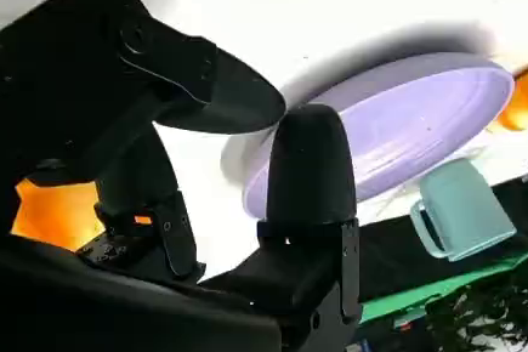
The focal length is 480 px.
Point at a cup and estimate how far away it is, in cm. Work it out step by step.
Pixel: (461, 211)
Opposite edges: (419, 236), (492, 190)
Size in the image = sqrt((492 - 419)^2 + (236 - 190)^2) = 86 px
True size: about 9.4 cm
Depth = focal length * true size / size in the image = 480 * 9.4 / 86 = 52.5 cm
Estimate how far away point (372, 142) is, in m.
0.373
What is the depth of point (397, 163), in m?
0.404
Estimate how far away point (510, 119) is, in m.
0.369
